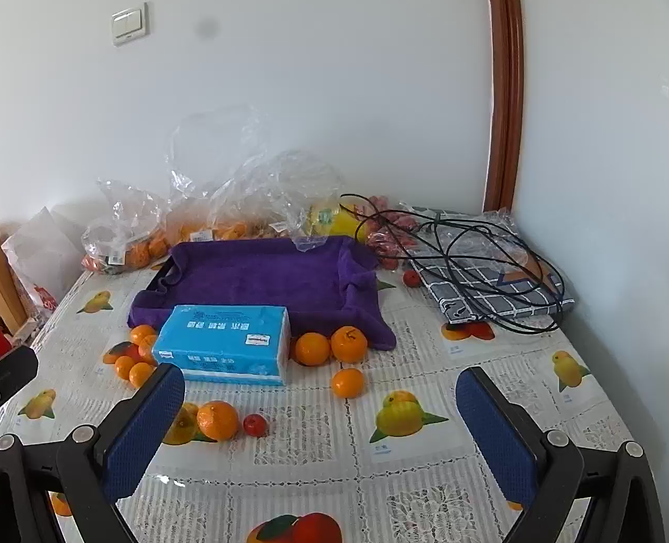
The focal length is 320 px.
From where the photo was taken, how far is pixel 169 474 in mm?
244

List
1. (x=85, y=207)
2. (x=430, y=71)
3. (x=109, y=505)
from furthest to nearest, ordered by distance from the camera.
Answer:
1. (x=85, y=207)
2. (x=430, y=71)
3. (x=109, y=505)

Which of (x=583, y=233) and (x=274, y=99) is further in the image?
(x=274, y=99)

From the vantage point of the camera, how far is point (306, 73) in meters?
0.550

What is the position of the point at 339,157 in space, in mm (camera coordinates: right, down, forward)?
(11, -242, 653)

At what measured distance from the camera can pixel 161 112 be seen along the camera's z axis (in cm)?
54.9

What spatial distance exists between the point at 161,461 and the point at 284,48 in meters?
0.693

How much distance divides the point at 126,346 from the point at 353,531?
391mm

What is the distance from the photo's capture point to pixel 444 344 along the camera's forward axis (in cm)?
39.5

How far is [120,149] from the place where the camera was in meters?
0.574

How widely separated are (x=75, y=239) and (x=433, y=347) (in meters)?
0.900

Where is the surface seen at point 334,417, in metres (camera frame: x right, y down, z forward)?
(0.001, 0.155, 0.317)

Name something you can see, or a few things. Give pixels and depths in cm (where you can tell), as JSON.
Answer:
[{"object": "black cable", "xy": [487, 255]}, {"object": "checked packet", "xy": [497, 286], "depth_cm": 47.7}]

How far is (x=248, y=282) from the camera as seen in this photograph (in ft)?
1.709

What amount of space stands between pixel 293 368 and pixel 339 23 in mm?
621

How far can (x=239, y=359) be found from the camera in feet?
1.053

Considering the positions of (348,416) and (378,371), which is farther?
(378,371)

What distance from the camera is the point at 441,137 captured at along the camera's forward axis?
0.644 meters
